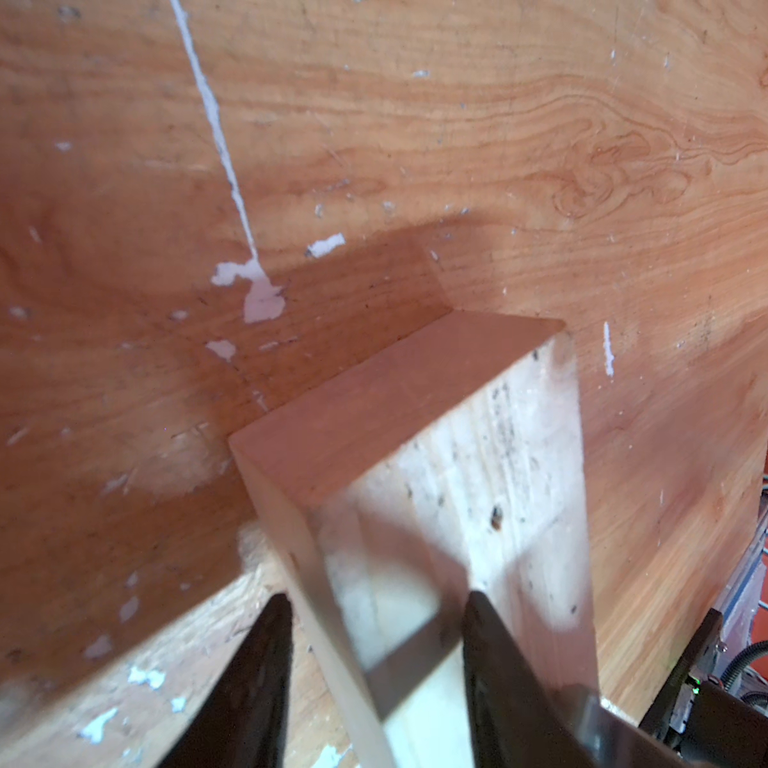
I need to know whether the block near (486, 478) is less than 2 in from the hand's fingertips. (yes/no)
yes

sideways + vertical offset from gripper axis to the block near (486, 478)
right by 0.9 in, up by 1.1 in

